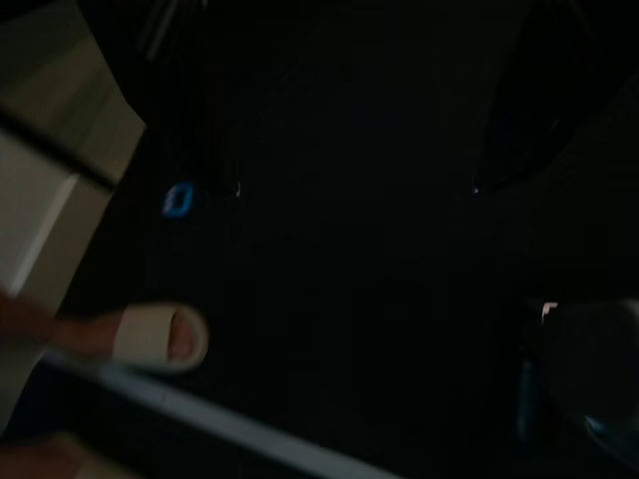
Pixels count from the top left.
Query: Which one's nearer, pixel (163,30) or pixel (297,440)?
Result: pixel (163,30)
Query: Which has the larger distance to the camera, pixel (172,410) or pixel (91,246)?
Result: pixel (91,246)
Query: In this picture, how far from the camera is pixel (200,325)? (in cm) Digits only.
Result: 47.4
Query: What's the camera depth reading for pixel (362,432)? (in cm) Digits only.
Result: 36.9
